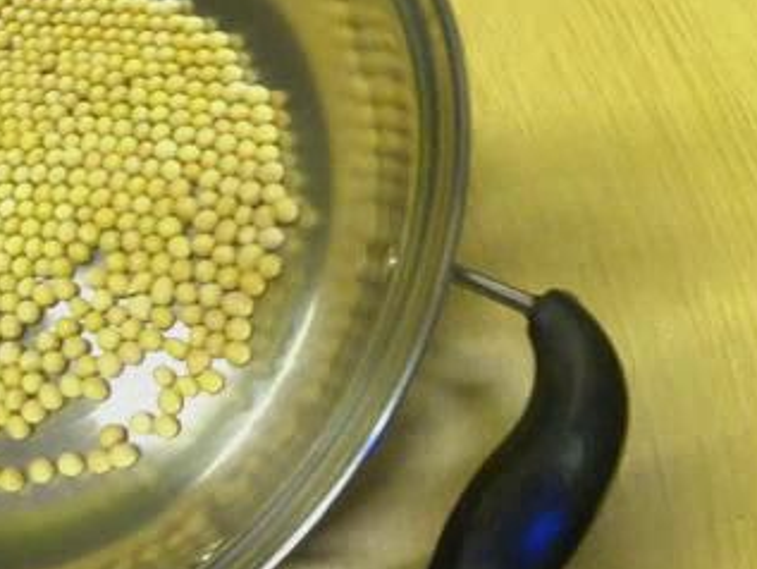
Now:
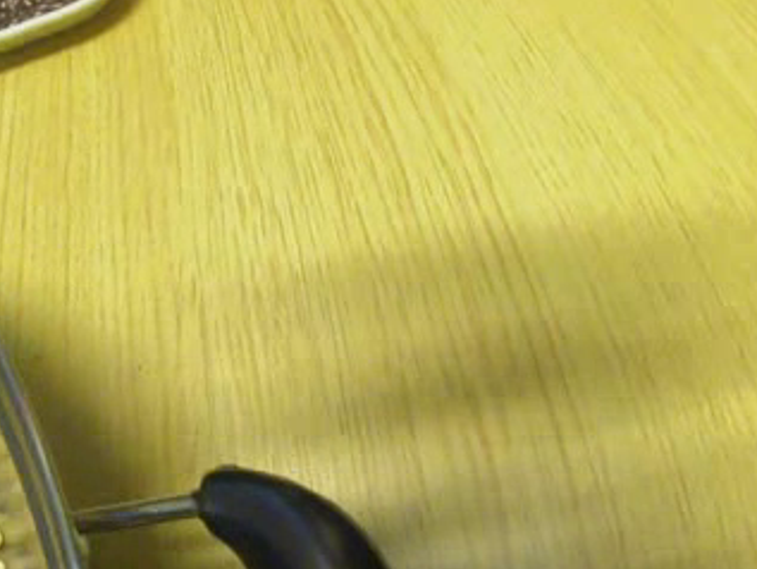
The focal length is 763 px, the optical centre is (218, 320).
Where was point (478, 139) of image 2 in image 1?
out of view
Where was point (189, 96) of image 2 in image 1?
out of view
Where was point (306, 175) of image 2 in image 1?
out of view
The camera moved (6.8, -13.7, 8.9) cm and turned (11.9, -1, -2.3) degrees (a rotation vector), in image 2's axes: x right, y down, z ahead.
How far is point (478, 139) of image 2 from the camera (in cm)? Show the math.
Match in image 1: out of view, so can't triangulate
Depth by eye ≈ 19.9 cm
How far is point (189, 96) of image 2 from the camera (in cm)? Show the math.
Match in image 1: out of view, so can't triangulate
Depth by eye ≈ 23.6 cm
